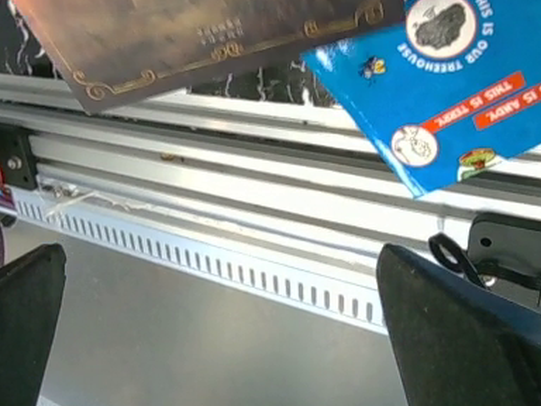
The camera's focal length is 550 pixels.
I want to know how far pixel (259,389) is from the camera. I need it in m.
Seen from the camera, pixel (259,389) lies at a depth of 0.532 meters.

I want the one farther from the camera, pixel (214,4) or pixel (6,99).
Between pixel (214,4) and pixel (6,99), the greater distance from the camera belongs to pixel (6,99).

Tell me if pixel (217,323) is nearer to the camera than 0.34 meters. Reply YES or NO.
NO

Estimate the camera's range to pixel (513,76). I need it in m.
By my estimate, pixel (513,76) is 0.237 meters from the camera.

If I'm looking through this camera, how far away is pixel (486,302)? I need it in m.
The depth of pixel (486,302) is 0.100 meters.

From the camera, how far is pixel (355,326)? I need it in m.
The range from the camera to pixel (355,326) is 0.433 meters.

